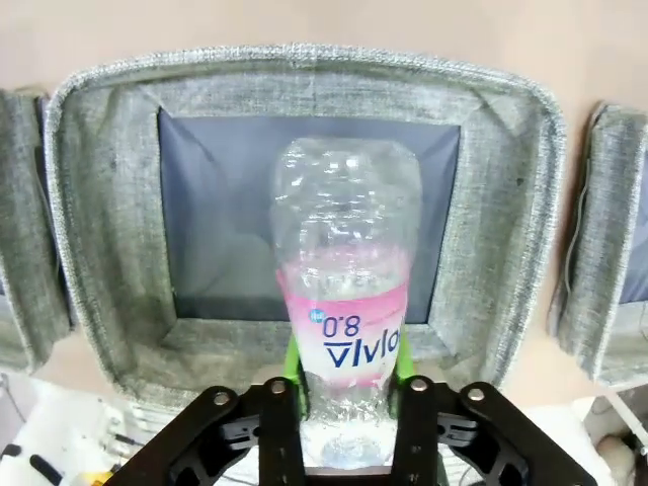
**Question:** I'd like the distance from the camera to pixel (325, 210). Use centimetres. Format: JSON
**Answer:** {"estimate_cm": 10.3}

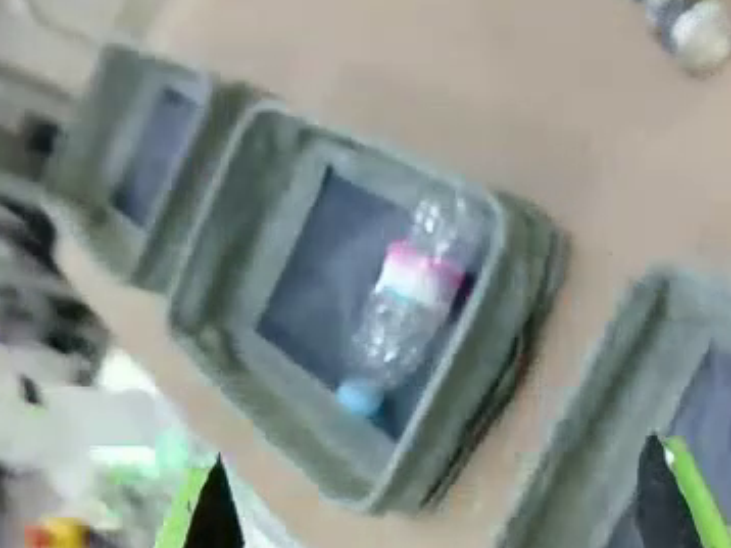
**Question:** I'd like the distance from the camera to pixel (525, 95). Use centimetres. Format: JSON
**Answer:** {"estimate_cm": 53.3}

